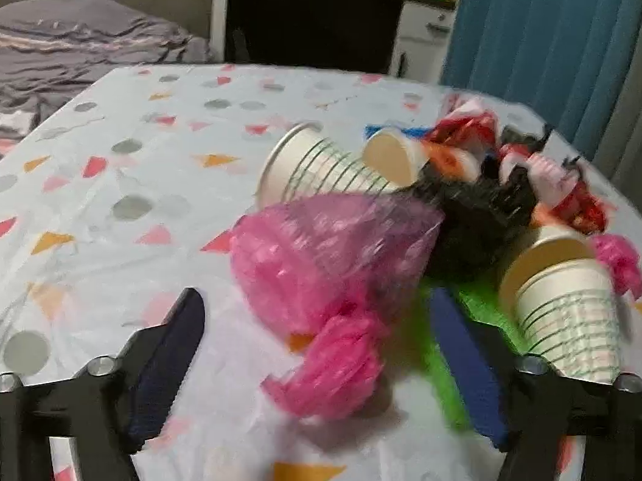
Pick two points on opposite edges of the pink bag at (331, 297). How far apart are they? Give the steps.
Physical size ≈ 9.0 cm
Endpoints: (230, 257), (392, 322)
Apparent size = √((392 − 230)² + (322 − 257)²) = 175 px
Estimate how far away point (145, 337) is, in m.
0.082
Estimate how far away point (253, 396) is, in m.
0.164
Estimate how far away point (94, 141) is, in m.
0.346
